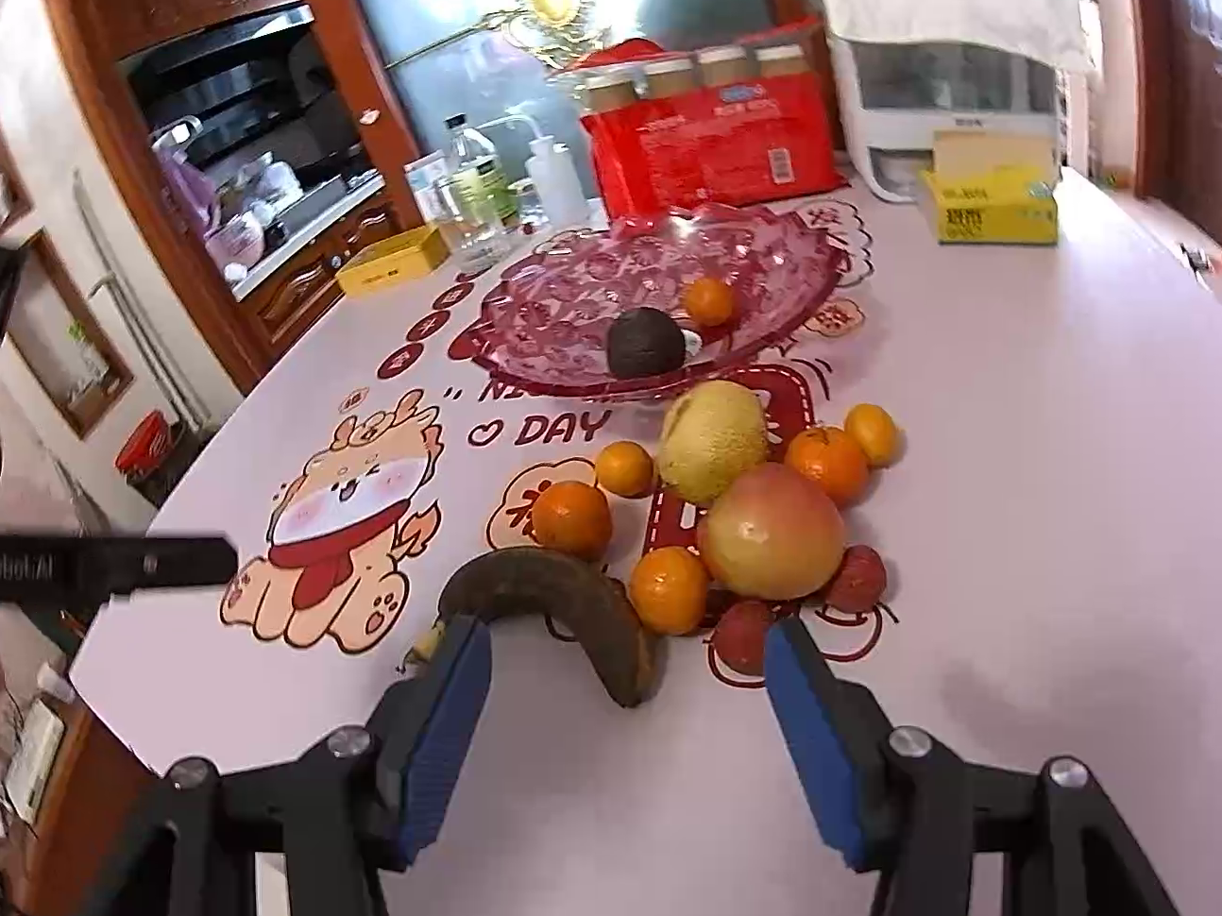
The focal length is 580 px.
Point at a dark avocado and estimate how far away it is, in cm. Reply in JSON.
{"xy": [643, 343], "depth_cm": 38.1}
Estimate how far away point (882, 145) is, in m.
0.498
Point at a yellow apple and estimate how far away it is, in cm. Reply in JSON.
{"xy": [713, 438], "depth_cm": 28.1}
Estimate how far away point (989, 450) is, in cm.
29.5
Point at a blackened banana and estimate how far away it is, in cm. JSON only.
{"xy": [560, 597], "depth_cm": 27.7}
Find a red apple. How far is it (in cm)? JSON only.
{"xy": [772, 532], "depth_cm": 23.2}
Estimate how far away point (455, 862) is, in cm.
21.6
